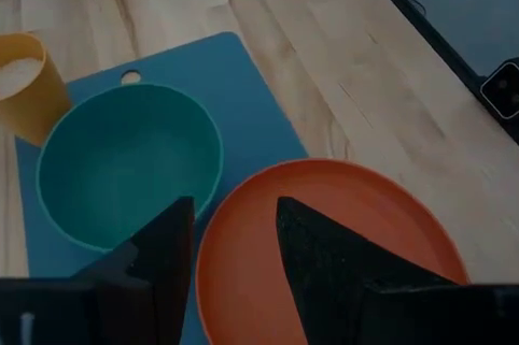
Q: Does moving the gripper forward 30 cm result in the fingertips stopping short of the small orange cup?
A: No.
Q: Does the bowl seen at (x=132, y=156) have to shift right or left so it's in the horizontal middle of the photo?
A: Right.
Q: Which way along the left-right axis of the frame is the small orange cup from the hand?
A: Left.
